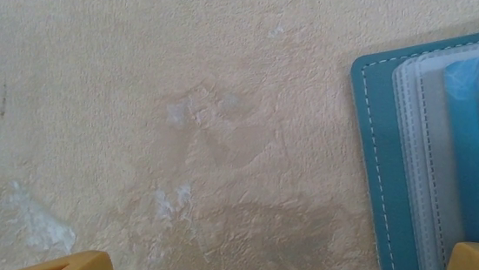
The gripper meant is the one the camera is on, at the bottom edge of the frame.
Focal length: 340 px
**Question:** How much more forward travel do the fingers need to be level with the holder at 375,192?
**Answer:** approximately 1.7 cm

**Question:** To grab the holder at 375,192, do I steer left or right?
**Answer:** right

